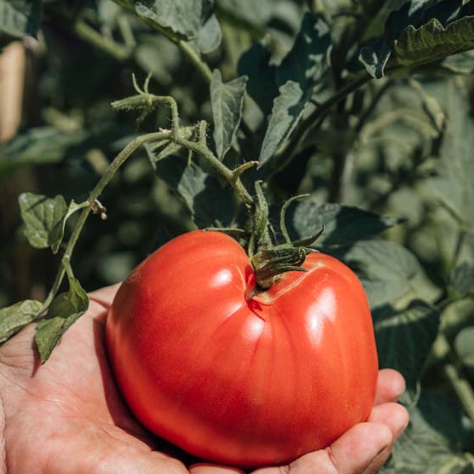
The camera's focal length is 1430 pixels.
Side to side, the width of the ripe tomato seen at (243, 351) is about 4.4 inches.
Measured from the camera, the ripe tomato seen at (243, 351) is 22.4 inches away.
